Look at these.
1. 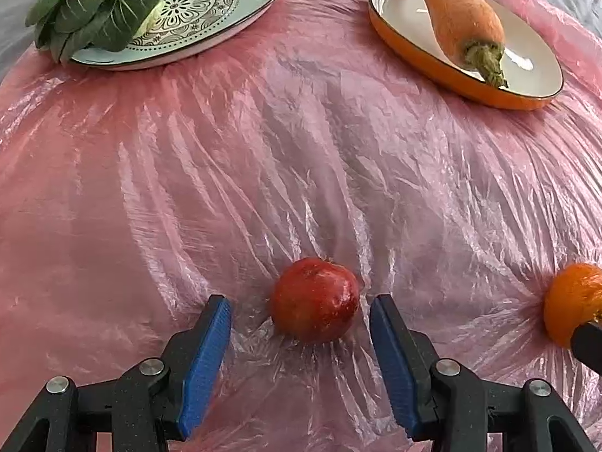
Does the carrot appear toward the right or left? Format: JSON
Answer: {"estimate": "right"}
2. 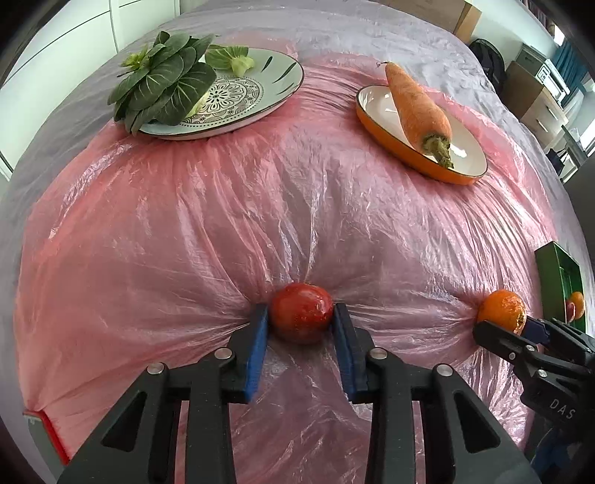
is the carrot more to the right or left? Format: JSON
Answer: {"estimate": "right"}
